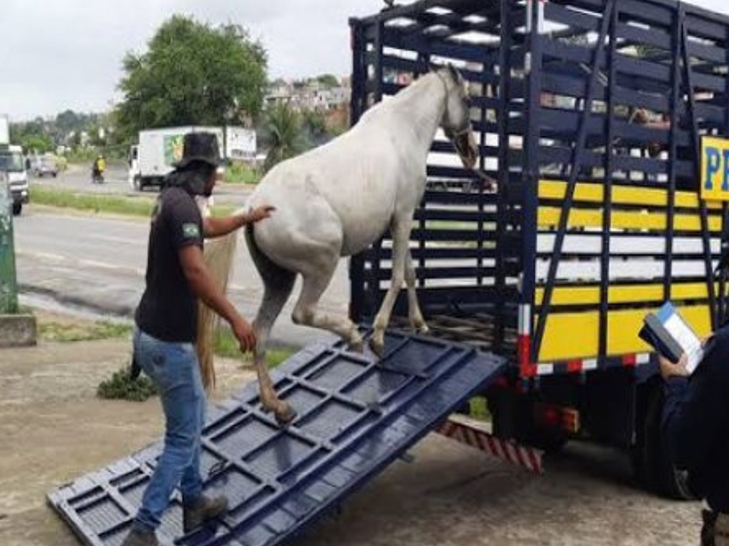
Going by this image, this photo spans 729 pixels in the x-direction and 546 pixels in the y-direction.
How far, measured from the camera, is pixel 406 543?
4.52m

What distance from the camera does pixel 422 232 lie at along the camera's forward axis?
19.4 feet

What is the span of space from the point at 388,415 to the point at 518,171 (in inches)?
59.2

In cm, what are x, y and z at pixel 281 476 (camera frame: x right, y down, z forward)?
(-40, 100, 440)

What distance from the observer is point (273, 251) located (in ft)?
15.1

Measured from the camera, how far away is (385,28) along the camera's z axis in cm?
573

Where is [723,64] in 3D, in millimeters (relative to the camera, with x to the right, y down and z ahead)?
(2133, -1240, 5317)

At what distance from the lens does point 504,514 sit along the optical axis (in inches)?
195

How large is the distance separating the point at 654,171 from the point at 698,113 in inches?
21.1

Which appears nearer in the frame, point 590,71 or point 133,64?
point 590,71

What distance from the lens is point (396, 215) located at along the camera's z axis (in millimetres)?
4952

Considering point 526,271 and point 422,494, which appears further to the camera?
point 422,494

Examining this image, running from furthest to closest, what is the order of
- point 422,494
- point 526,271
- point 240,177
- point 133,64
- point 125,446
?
point 133,64, point 240,177, point 125,446, point 422,494, point 526,271

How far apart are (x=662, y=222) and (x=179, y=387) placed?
9.33 feet

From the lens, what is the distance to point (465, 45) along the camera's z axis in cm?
591

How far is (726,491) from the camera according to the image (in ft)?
7.60

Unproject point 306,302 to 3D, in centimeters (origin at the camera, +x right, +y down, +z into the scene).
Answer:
(-30, 15, 471)

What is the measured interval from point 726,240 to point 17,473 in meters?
4.67

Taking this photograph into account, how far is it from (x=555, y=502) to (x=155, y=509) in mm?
2374

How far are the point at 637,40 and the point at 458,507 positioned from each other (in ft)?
9.11

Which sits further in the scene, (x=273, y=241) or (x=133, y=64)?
(x=133, y=64)

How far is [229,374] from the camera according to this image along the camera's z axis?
8.56m

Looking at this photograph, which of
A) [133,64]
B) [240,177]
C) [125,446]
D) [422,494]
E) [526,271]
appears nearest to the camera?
[526,271]
